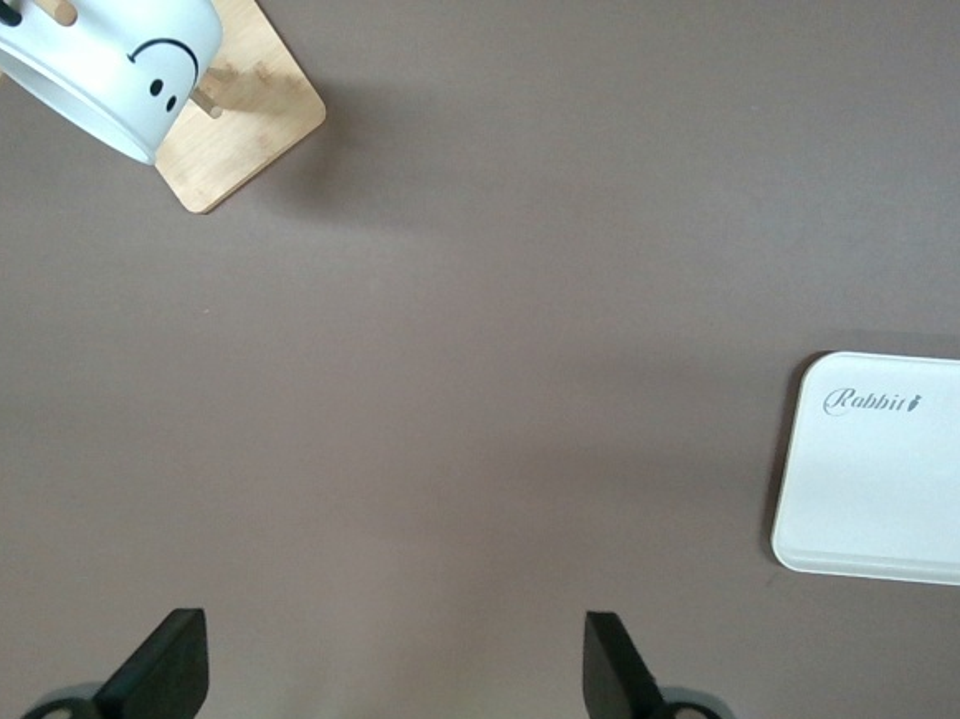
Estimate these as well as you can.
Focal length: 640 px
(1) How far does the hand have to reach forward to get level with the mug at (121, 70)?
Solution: Approximately 16.8cm.
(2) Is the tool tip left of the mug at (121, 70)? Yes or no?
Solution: No.
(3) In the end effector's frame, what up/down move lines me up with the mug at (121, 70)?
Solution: 21.3cm up.
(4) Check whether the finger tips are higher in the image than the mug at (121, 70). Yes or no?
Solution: No.
